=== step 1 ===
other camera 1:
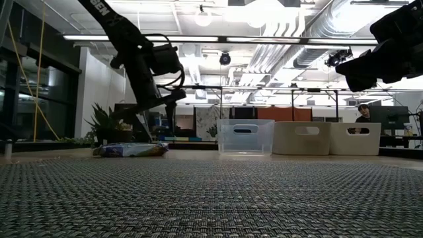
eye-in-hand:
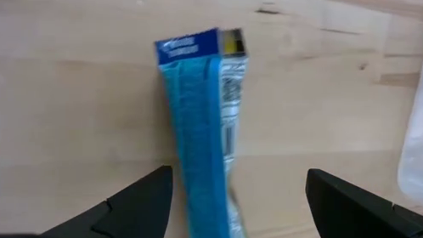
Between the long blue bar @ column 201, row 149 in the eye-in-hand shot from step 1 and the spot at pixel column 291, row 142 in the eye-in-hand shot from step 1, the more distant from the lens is the spot at pixel column 291, row 142 in the eye-in-hand shot from step 1.
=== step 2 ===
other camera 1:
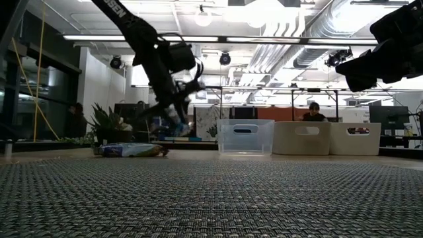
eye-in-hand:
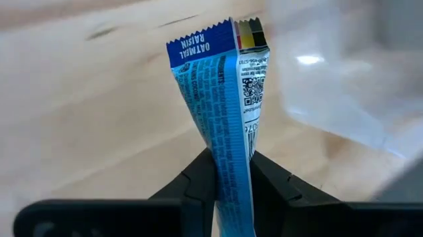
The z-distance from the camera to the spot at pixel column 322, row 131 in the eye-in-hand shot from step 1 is 17.8 centimetres.
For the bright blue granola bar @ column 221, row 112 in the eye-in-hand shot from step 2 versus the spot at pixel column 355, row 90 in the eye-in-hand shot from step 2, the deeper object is the spot at pixel column 355, row 90 in the eye-in-hand shot from step 2.
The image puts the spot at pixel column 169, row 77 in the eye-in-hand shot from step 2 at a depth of 15.1 centimetres.
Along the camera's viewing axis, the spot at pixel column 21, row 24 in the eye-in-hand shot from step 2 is 11.5 centimetres out.
